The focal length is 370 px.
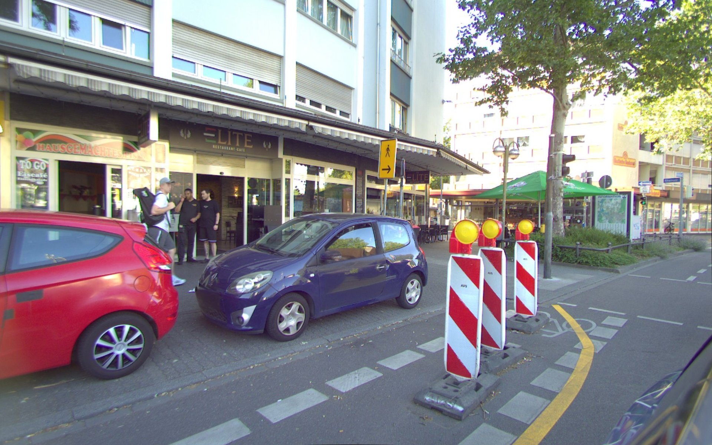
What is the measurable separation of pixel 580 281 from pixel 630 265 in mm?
3407

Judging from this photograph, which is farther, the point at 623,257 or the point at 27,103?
the point at 623,257

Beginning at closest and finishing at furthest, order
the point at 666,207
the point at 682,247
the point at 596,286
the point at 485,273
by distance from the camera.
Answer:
the point at 596,286
the point at 485,273
the point at 682,247
the point at 666,207

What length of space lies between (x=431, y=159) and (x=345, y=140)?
5.71 metres

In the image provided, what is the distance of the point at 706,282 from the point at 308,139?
10.6m

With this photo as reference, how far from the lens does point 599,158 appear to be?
29.2 metres

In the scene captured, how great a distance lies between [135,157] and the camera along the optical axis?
27.7ft

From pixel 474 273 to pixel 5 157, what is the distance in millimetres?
10160

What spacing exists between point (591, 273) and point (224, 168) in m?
10.2

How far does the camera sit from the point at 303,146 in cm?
1153

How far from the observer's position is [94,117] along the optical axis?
7881mm

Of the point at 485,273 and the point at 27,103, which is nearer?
the point at 27,103

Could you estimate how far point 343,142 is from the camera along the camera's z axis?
38.6ft

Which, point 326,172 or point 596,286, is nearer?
point 596,286

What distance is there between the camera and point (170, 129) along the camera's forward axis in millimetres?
8903

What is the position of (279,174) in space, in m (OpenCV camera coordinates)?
(-2.17, -1.28, 11.10)

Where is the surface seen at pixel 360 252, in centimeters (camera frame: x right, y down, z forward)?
(14, 51, 573)

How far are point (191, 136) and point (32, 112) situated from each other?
9.90 ft

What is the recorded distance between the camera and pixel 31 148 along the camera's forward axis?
7204 millimetres

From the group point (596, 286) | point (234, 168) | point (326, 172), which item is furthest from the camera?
point (326, 172)

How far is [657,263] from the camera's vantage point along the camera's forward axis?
1125 centimetres

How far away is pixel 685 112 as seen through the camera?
2199 centimetres

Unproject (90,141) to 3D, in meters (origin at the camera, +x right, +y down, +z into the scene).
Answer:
(-5.56, -1.57, 7.86)
